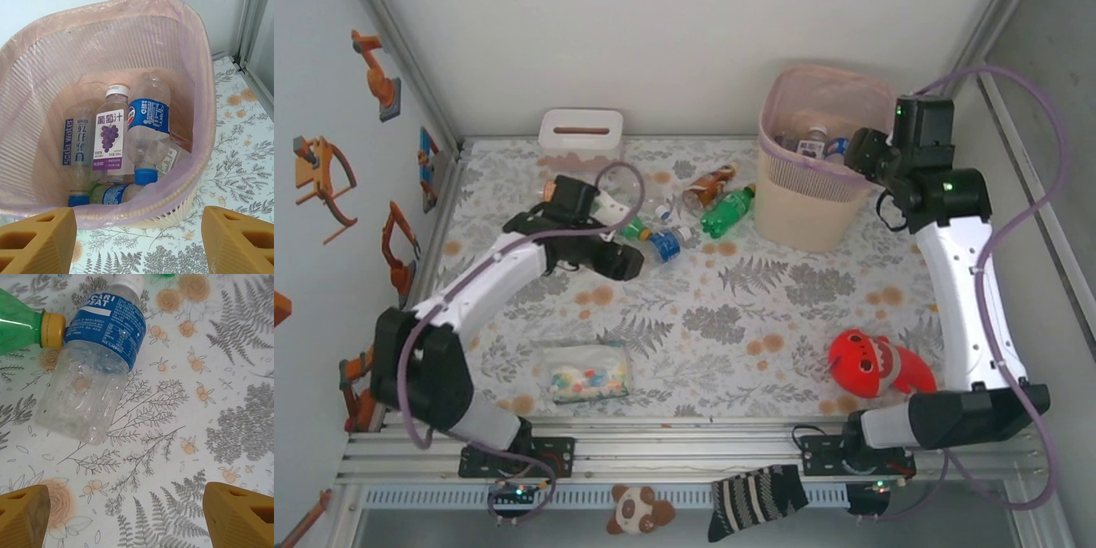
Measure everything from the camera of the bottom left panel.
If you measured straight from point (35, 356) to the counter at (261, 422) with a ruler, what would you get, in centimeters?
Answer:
Approximately 26.7 cm.
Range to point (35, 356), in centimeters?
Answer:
Estimated at 21.7 cm.
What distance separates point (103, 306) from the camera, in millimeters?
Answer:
Estimated at 176 mm.
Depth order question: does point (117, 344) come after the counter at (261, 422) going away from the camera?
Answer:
No.
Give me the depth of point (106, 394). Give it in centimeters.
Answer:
It's about 19.7 cm away.
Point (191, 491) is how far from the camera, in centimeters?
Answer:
Close to 24.5 cm.
